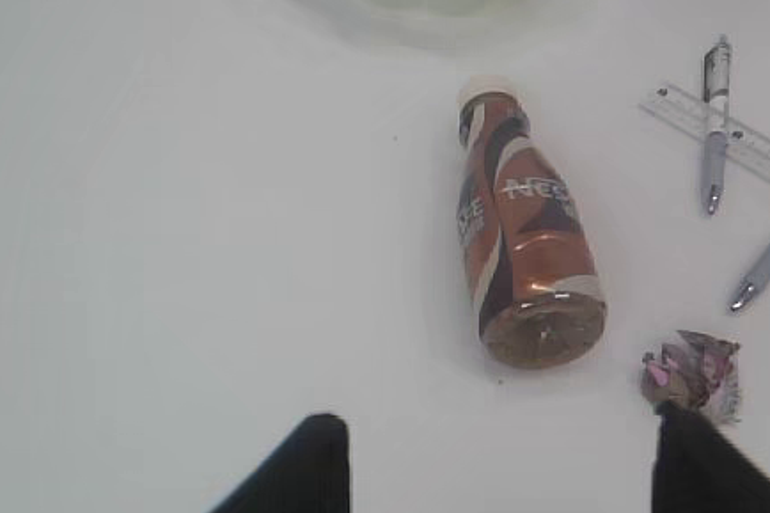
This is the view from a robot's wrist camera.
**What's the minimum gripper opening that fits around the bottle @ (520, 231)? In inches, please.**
2.1 inches

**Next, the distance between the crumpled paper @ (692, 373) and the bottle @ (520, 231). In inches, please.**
3.8 inches

